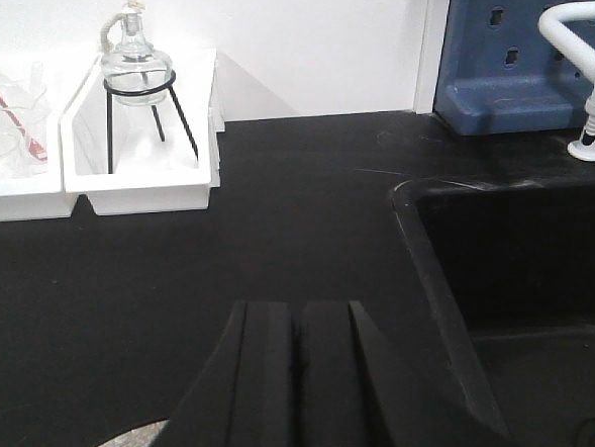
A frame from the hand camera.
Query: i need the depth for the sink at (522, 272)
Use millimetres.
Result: Around 685 millimetres
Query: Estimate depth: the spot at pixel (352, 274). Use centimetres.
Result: Around 50 centimetres
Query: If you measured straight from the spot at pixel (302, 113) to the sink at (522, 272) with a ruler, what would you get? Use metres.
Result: Around 0.38 metres
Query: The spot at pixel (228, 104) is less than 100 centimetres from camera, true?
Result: Yes
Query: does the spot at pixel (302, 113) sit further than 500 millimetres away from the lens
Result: Yes
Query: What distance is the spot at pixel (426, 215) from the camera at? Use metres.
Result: Around 0.60 metres
